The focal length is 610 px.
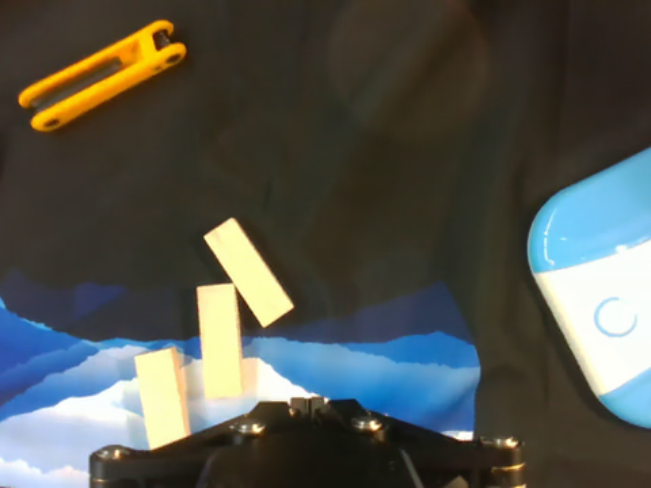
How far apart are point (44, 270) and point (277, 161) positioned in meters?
0.163

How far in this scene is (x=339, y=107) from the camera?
15.73 inches

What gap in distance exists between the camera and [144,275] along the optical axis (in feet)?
1.280

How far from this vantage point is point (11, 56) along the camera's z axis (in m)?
0.400

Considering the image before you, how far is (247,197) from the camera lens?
15.55 inches

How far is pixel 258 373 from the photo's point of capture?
38.8 centimetres

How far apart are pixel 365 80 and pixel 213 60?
10.1cm

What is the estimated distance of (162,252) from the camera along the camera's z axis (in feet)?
1.284

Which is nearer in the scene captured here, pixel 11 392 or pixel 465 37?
pixel 11 392

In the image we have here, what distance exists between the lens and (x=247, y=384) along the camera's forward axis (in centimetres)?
38.8

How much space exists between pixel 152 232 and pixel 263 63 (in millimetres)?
133

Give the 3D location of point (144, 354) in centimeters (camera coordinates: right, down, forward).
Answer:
(-11.1, 6.8, 37.7)

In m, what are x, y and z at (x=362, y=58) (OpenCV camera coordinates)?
(0.025, -0.122, 0.403)

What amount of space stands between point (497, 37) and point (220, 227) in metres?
0.222

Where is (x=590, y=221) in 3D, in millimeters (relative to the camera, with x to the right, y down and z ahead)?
(164, -14, 382)

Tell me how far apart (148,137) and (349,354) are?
19.1 cm

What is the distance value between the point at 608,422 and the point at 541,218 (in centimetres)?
13.3

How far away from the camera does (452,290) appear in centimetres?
39.3

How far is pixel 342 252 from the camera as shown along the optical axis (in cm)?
39.4
